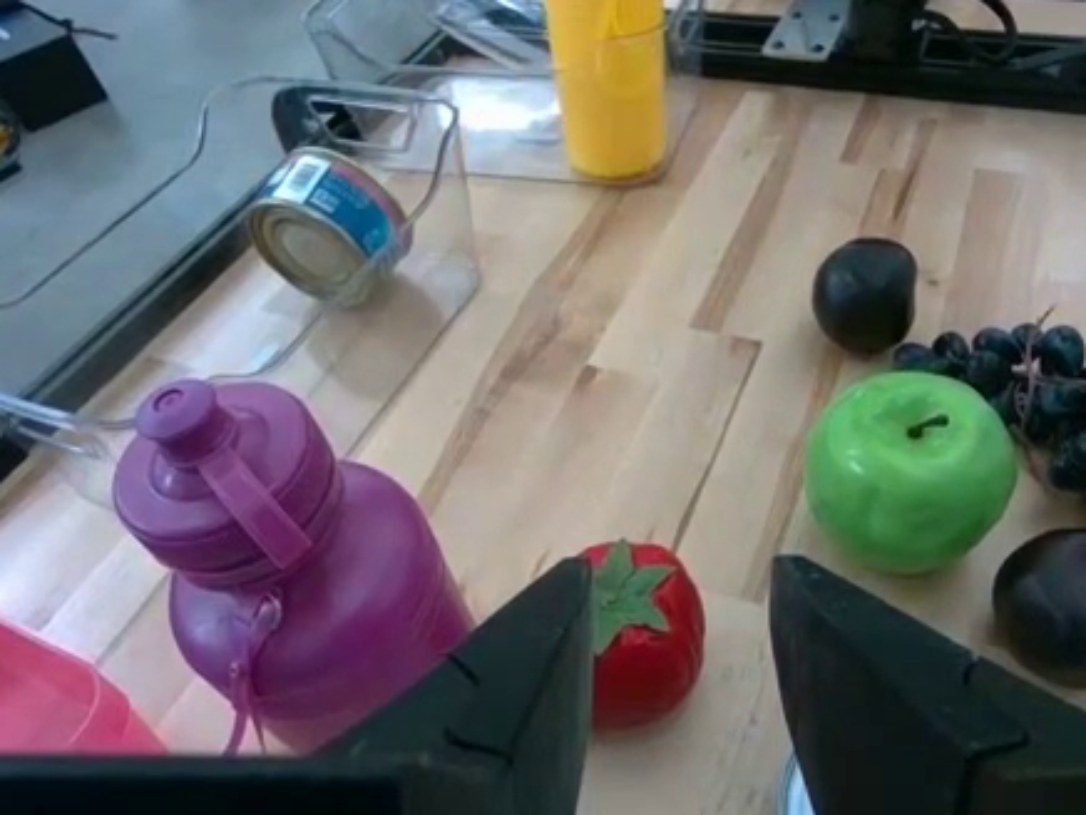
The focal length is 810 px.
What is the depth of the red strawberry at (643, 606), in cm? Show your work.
Physical size ≈ 6.3 cm
Endpoints: (639, 543), (652, 722)
Size in pixels = sqrt((652 - 639)^2 + (722 - 543)^2) = 179 px
Distance from the camera = focal length * physical size / size in pixels = 810 * 6.3 / 179 = 28.5 cm
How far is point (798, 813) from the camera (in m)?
0.271
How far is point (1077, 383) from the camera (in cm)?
36.0
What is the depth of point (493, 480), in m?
0.400
